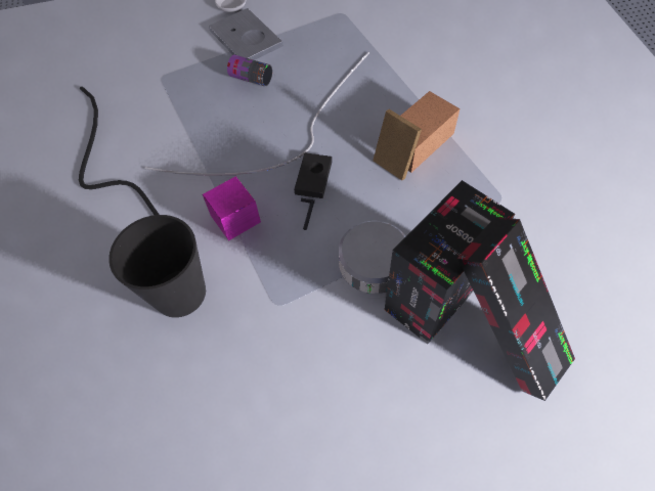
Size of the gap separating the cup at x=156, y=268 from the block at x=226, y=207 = 5.0cm
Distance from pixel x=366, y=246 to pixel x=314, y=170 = 15.9cm
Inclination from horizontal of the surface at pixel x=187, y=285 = 82°
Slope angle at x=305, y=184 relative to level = 1°
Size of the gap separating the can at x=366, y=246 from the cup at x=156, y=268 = 15.7cm
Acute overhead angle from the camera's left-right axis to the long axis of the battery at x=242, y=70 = 24°
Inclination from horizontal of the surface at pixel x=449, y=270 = 0°
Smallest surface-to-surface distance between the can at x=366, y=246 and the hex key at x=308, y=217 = 5.4cm
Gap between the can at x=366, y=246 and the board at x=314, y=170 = 7.5cm
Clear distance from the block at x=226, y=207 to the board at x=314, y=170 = 5.9cm
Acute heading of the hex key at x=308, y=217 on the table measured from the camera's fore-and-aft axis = 15°
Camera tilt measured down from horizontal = 59°
